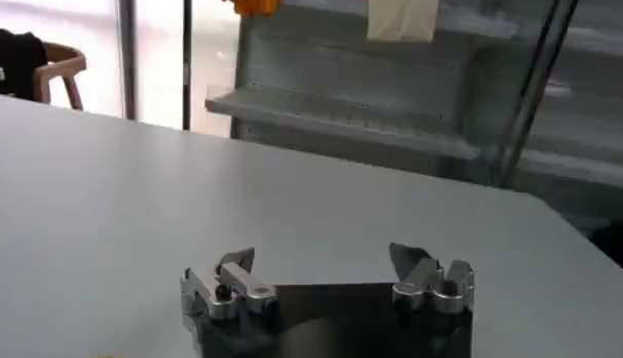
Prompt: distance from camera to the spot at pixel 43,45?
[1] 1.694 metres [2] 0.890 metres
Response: 1

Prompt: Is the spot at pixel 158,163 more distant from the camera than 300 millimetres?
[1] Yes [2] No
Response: 1

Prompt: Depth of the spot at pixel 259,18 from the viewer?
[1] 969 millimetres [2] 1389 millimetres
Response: 2

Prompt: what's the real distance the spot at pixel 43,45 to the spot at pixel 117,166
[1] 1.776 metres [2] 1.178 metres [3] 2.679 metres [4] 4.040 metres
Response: 1

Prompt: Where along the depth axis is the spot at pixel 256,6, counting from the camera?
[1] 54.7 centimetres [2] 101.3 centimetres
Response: 2

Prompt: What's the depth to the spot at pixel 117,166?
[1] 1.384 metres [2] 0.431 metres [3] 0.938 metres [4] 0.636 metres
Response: 2

